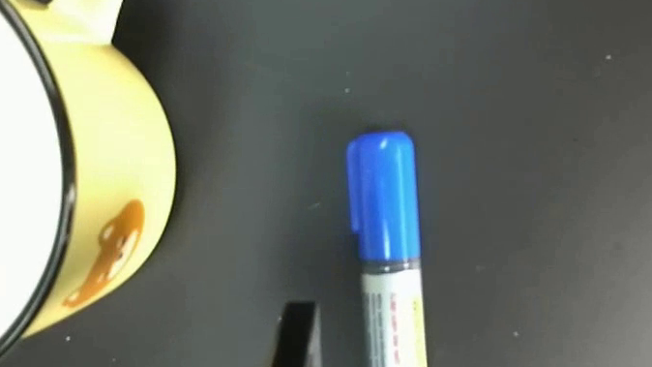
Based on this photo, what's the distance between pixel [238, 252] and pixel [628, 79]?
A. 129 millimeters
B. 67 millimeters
A.
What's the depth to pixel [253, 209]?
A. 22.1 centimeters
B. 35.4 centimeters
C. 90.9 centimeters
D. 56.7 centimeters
A.
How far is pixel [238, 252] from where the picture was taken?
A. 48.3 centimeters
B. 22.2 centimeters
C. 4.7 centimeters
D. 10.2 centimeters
B.
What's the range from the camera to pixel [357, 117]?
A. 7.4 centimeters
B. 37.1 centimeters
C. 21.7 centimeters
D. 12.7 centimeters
C.
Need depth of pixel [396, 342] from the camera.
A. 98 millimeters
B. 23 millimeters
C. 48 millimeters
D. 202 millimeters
D.
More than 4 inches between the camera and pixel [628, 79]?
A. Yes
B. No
A.
